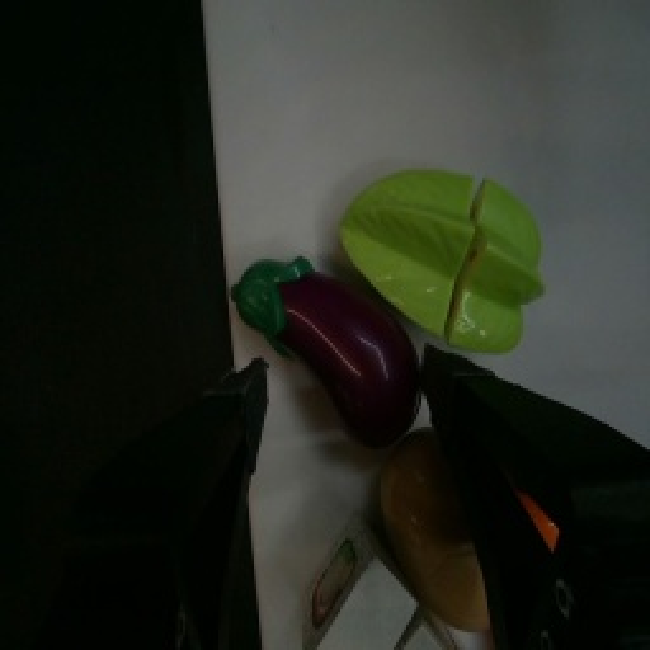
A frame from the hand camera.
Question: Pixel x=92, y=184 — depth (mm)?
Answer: Approx. 162 mm.

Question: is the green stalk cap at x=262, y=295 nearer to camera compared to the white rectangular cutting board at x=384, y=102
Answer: Yes.

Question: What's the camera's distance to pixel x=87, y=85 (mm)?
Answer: Approx. 165 mm.

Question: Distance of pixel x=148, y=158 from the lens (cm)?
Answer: Approx. 16.5 cm.

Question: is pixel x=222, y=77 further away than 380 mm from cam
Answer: No.

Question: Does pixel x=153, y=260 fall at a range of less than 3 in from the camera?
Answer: No.

